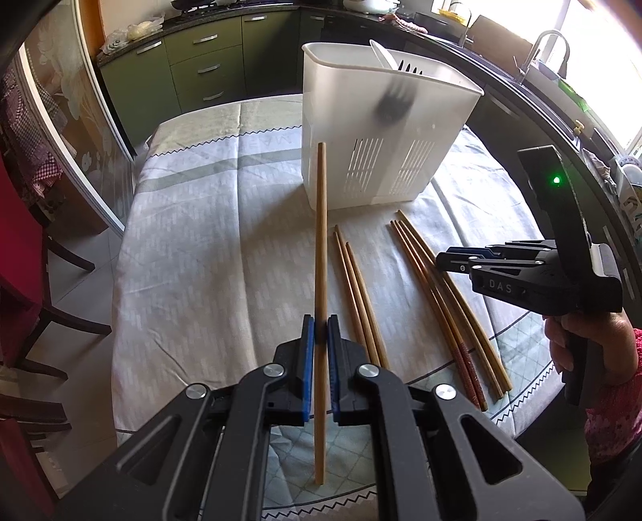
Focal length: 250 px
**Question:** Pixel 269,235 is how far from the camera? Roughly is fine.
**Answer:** 24 centimetres

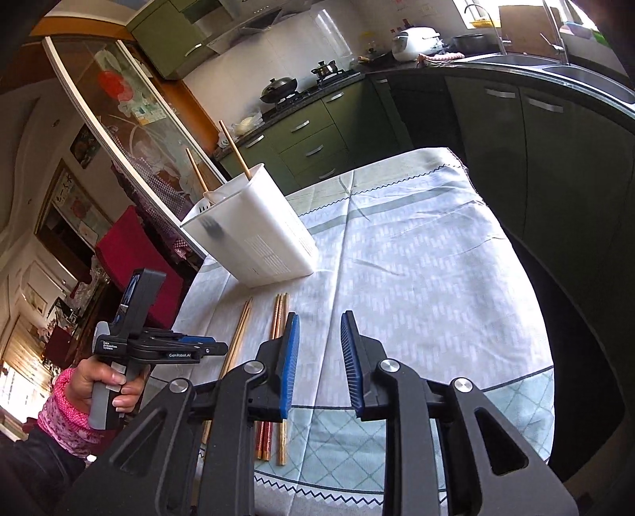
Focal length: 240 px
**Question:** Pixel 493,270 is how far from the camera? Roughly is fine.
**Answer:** 21 centimetres

